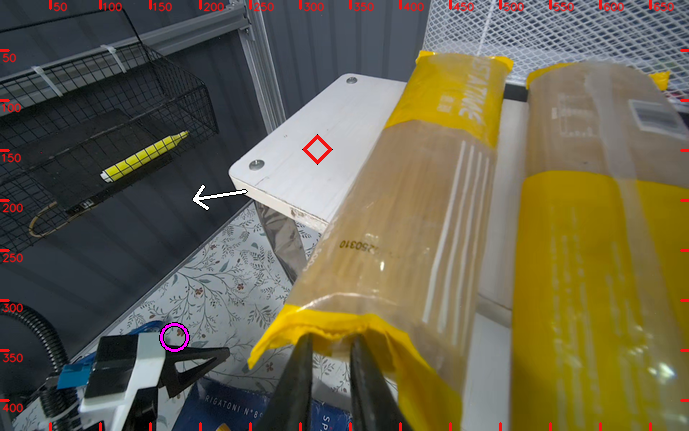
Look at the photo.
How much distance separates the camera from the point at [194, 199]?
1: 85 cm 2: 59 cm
2
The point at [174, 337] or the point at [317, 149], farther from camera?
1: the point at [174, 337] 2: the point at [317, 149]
1
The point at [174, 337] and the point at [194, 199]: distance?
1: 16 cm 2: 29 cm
2
